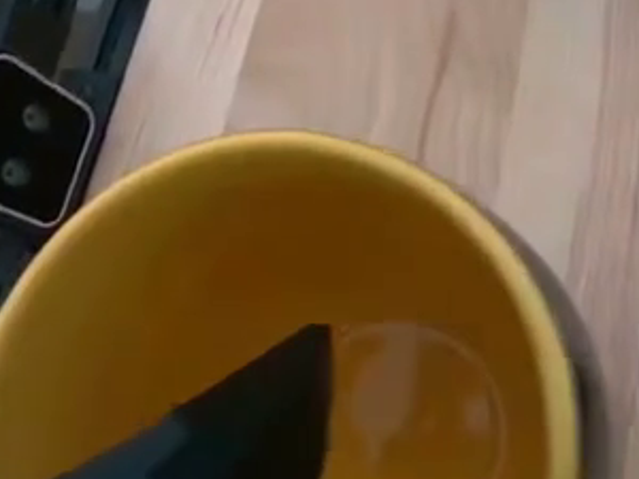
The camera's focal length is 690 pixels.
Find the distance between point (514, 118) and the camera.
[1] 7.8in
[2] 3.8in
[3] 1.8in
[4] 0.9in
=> [1]
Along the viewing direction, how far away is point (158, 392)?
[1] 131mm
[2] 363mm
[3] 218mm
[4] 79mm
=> [1]
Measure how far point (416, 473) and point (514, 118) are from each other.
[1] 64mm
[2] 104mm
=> [2]
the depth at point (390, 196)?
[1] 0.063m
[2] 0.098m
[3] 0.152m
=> [2]
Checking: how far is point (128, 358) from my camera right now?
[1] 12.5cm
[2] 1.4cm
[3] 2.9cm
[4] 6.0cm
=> [1]
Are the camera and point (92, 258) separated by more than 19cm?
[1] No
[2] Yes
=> [1]
